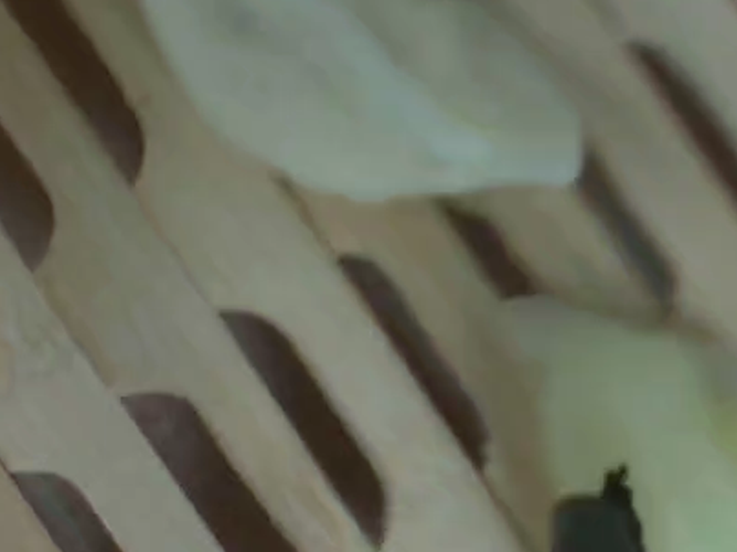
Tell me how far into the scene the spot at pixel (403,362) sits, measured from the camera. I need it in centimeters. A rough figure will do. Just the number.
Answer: 20
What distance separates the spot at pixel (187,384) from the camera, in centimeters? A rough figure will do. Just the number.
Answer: 20
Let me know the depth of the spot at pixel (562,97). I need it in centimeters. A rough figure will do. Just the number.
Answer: 20
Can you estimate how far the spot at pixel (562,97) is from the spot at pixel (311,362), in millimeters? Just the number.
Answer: 45
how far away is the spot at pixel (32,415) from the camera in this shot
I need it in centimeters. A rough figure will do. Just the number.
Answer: 20
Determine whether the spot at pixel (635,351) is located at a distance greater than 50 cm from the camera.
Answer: No
